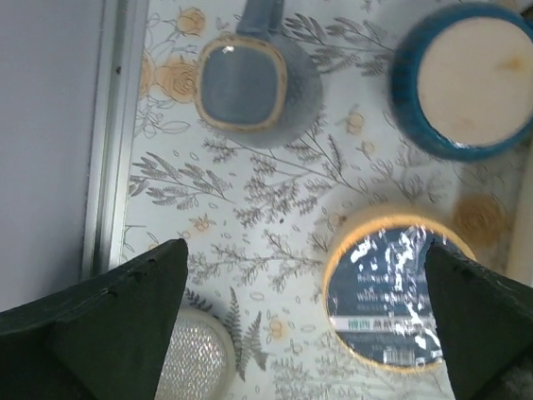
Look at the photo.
**Quick one: depth of the round tin at [385, 296]? Tell me briefly.**
I'd estimate 253mm.

**can u tell if the blue mug at [477, 79] is left or right of gripper
Tell me briefly.**
Hmm, right.

**How far to go forward till I'm level with the grey mug at [257, 83]? Tell me briefly.**
73mm forward.

**the depth at the blue mug at [477, 79]? Tell me briefly.**
Around 200mm.

**Is the gripper pointing at the grey mug at [257, 83] tightly enough, meaning within 50mm?**
yes

**Tell me whether the round tin at [385, 296] is left or right of the end effector. Tell me briefly.**
right

